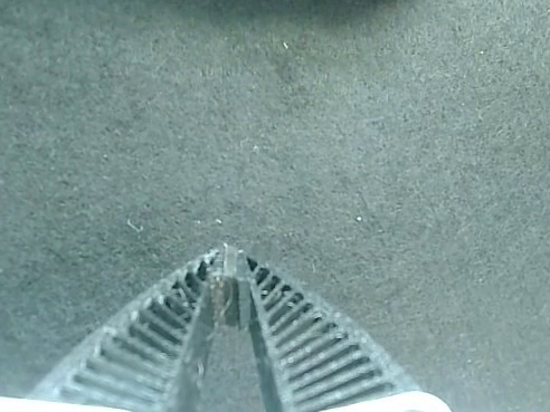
what is distance of the spot at <303, 37> to the camera
Answer in millimetres. 177
Work out how far the spot at <303, 37> is from the spot at <83, 285>. Answer in millimetres. 109
depth of the spot at <133, 166>
Answer in millimetres. 154
quick q: the spot at <83, 285> farther from cam than the spot at <216, 278>? (Y/N) Y
What is the Euclidean distance between the spot at <133, 166> and the spot at <179, 133>? Answer in millimetres. 18
